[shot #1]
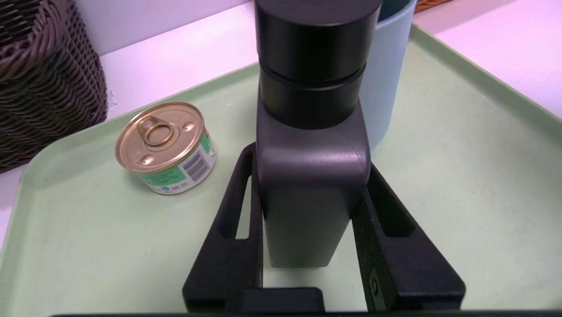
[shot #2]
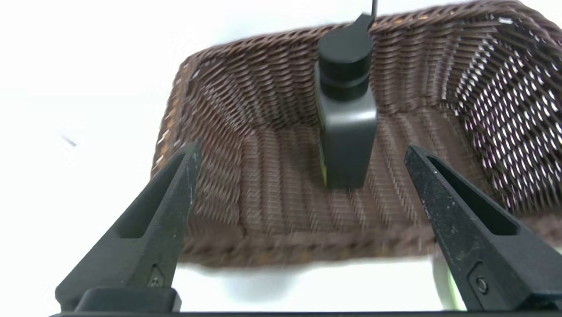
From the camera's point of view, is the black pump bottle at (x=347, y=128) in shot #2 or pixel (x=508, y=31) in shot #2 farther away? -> Looks like pixel (x=508, y=31) in shot #2.
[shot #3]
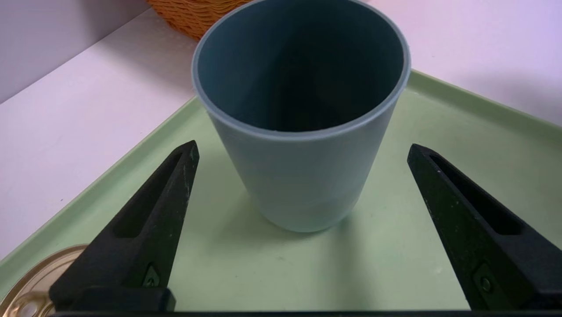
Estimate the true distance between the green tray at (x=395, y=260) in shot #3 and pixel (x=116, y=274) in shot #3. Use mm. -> 140 millimeters
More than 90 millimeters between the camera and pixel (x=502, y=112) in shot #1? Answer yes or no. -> yes
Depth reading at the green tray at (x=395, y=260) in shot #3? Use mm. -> Roughly 156 millimeters.
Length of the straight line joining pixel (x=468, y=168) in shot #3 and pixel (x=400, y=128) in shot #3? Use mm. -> Looks like 50 millimeters.
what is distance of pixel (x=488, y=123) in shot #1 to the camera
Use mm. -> I'd estimate 206 millimeters.
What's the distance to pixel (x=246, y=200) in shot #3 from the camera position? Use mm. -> Estimated at 184 millimeters.
